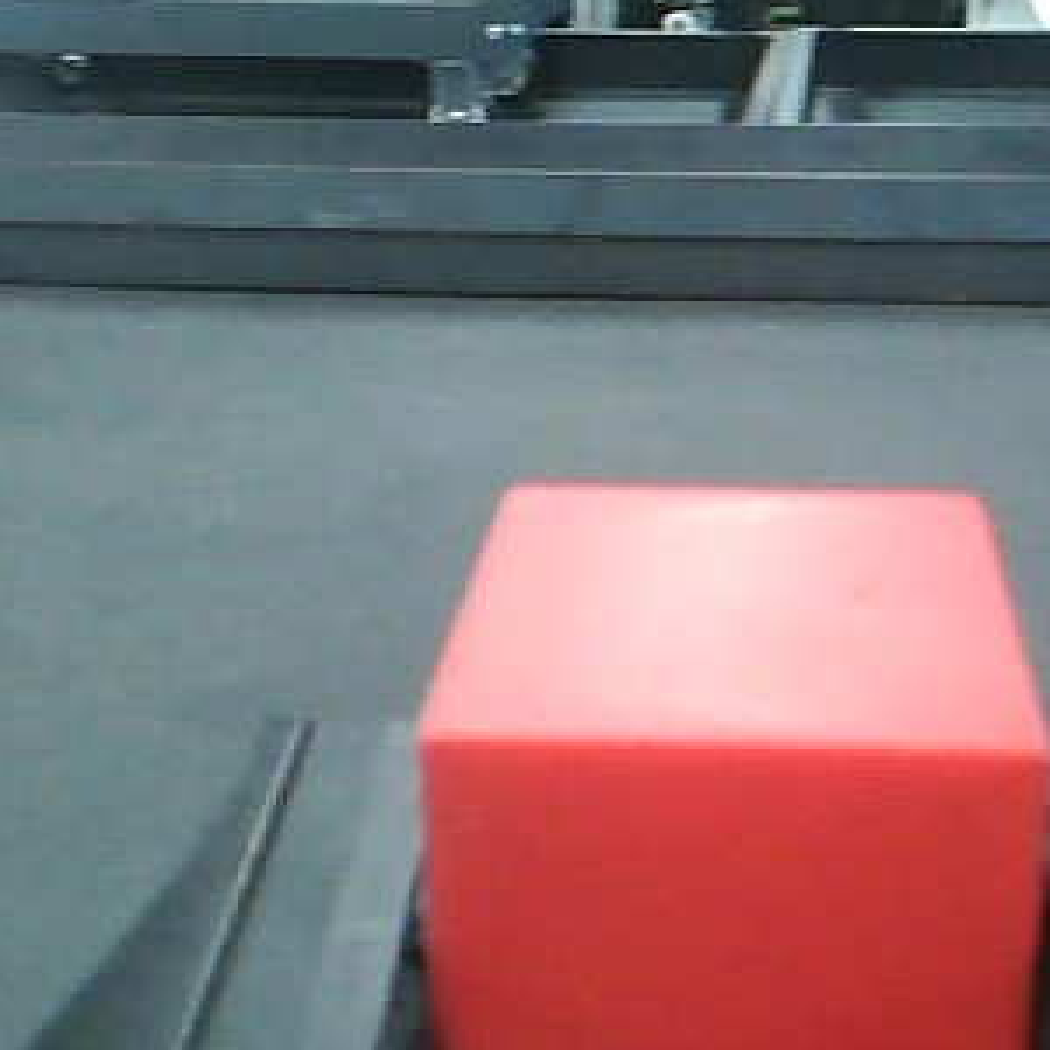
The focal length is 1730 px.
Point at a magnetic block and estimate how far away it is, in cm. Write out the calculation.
Pixel: (733, 736)
Edges: (428, 851), (1044, 868)
Size in the image = sqrt((1044 - 428)^2 + (868 - 851)^2) = 616 px
Real size ≈ 3.2 cm
Distance = focal length * real size / size in the image = 1730 * 3.2 / 616 = 9.0 cm
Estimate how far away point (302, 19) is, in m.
1.685
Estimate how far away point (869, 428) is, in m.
0.852
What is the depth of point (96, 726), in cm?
61.7
